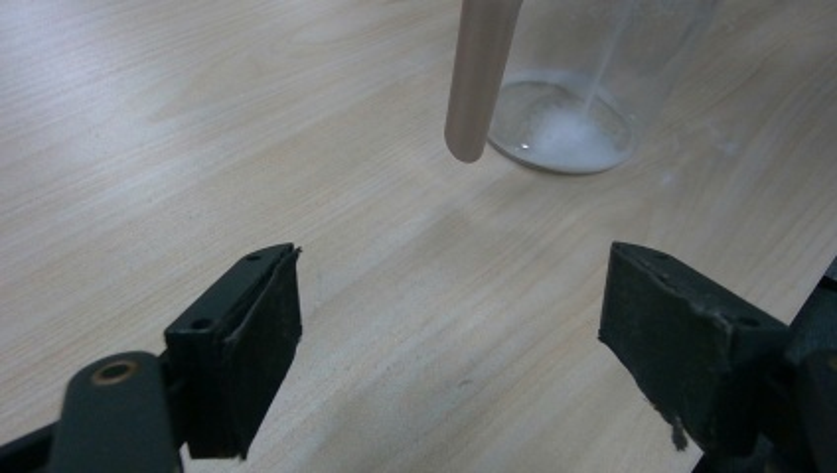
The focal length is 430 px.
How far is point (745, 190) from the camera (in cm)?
18.4
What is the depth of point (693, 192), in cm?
18.3
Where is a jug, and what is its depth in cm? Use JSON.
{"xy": [573, 117], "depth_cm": 19.6}
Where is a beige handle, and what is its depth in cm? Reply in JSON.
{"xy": [484, 71], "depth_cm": 13.1}
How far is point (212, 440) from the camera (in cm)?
6.7
